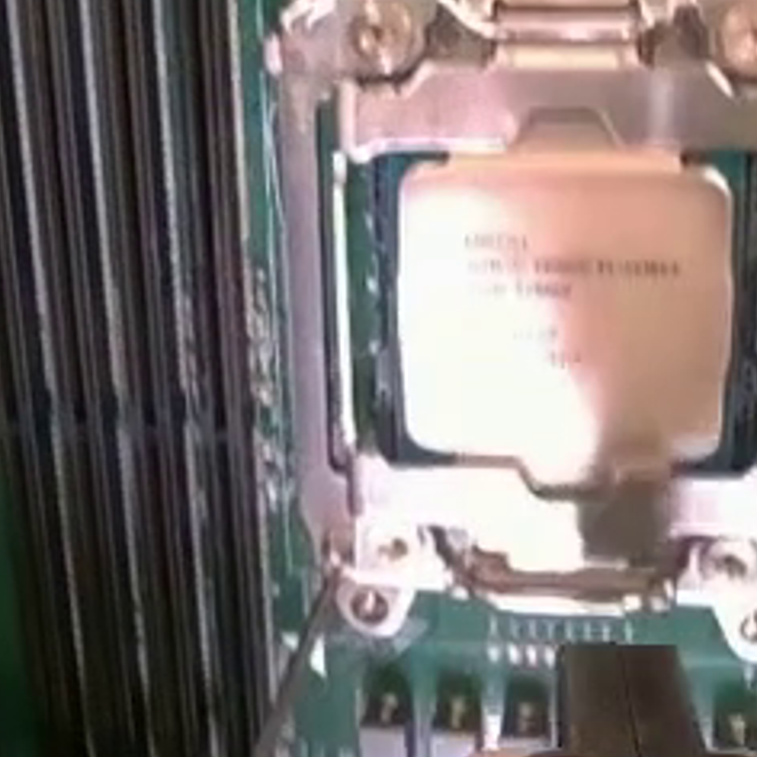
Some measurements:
What is the direct line distance between the object at (546,36) and the cpu at (562,315)? Measure in cm. Tell me briefly.
Straight line: 3.5 centimetres.

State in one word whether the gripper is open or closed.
Closed

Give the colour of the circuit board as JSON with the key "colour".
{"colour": "green"}

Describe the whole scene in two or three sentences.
A close-up view shows a computer circuit board with a square metal-topped processor held in a metal frame. A row of long, dark parallel slots runs down the left side. At the bottom edge there is a dark block that looks like part of the gripper, and bright light reflects off the metal.

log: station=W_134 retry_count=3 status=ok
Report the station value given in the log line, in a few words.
Station W_134

For a 10 centimetres opening, is the cpu at (562,315) narrow enough?
Yes

